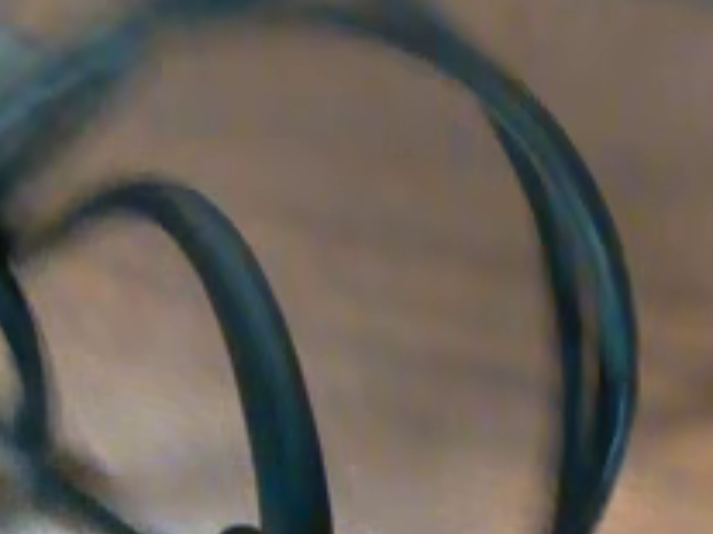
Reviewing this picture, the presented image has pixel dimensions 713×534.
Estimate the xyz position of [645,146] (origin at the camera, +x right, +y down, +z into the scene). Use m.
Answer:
(0.052, -0.022, 0.204)

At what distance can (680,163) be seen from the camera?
201 mm

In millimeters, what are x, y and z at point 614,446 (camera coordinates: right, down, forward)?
(44, 30, 194)

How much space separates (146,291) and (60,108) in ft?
0.190

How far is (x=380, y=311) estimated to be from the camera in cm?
22.4

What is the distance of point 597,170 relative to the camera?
0.683 ft

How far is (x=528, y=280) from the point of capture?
211 millimetres

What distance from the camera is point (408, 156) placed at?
0.227m

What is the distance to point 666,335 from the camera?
197 mm

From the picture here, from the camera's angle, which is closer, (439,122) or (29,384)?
(439,122)

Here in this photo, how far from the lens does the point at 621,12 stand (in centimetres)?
21.1

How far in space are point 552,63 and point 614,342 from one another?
5.6 cm

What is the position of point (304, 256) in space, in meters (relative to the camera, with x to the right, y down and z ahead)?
(-0.011, -0.002, 0.235)

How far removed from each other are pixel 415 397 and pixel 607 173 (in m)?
0.056

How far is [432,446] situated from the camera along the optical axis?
0.214 meters

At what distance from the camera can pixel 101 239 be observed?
0.262m

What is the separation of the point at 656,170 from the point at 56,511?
5.95 inches

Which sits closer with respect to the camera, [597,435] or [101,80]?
[597,435]

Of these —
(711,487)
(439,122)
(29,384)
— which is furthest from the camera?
(29,384)

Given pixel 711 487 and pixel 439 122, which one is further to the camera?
pixel 439 122

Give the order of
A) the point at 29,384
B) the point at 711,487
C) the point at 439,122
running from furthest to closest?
1. the point at 29,384
2. the point at 439,122
3. the point at 711,487

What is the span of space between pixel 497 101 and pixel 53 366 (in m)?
0.123

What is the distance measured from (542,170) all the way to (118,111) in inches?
4.33
